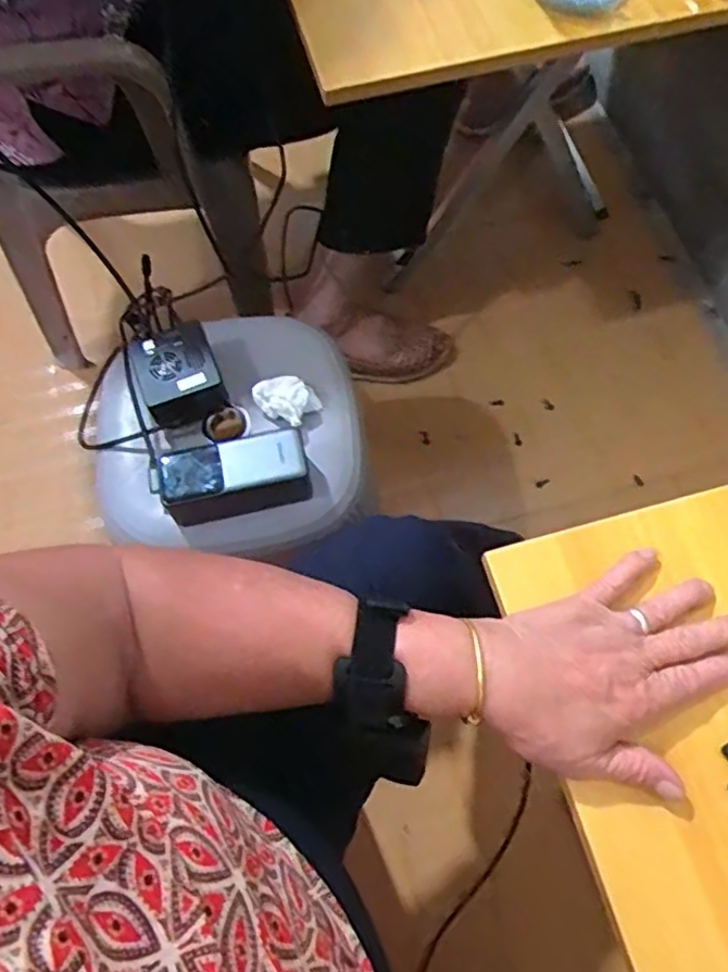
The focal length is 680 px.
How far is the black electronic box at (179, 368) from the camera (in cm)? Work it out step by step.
Edges: (161, 332), (194, 423)
Actual size ≈ 9.3 cm
Size in the image = √((194 - 161)² + (423 - 332)²) = 97 px
Distance = focal length × actual size / size in the image = 680 × 9.3 / 97 = 65.2 cm
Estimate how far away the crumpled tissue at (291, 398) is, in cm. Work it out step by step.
Edges: (268, 379), (299, 426)
Actual size ≈ 5.4 cm
Size in the image = √((299 - 268)² + (426 - 379)²) = 56 px
Distance = focal length × actual size / size in the image = 680 × 5.4 / 56 = 65.6 cm
